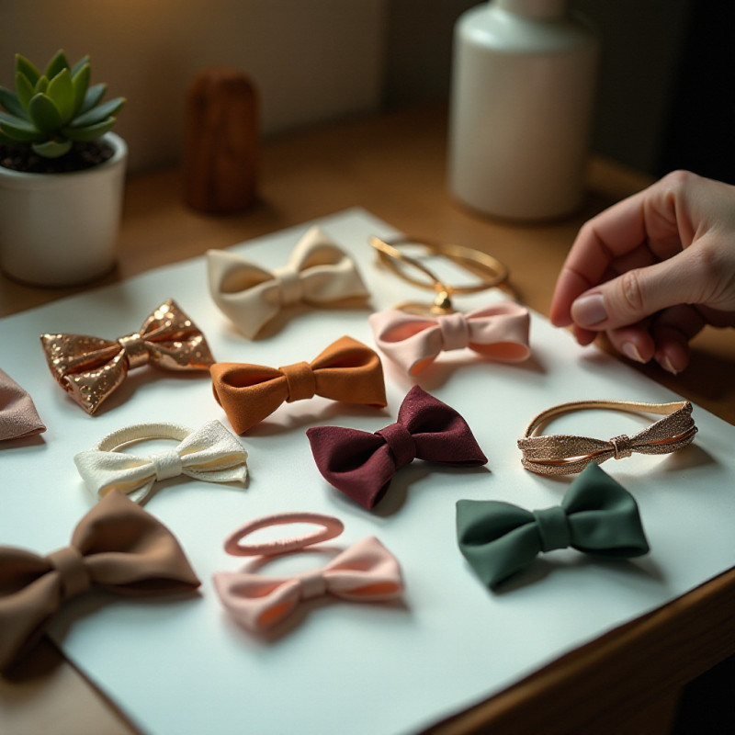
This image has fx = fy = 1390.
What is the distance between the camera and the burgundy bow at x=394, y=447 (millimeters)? 560 mm
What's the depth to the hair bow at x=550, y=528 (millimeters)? 523 mm
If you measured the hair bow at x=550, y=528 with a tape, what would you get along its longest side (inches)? 2.7 in
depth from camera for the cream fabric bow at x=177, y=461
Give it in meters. 0.557 m
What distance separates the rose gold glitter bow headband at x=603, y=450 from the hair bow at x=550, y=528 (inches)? 2.3 in
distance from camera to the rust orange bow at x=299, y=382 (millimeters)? 592 mm
